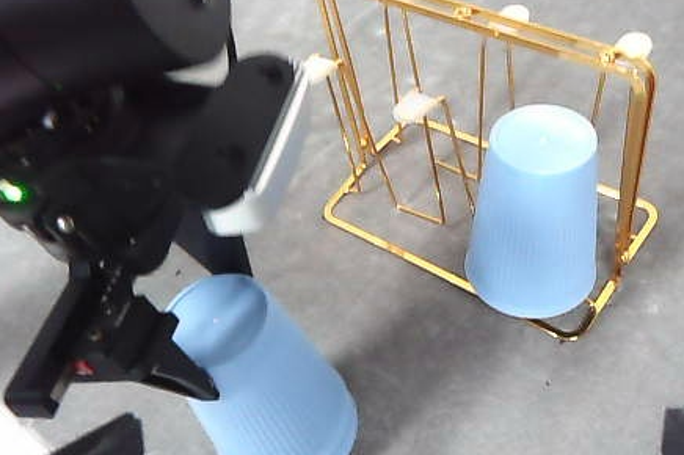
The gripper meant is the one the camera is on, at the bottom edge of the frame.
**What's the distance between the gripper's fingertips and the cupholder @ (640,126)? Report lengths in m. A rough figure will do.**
Roughly 0.30 m.

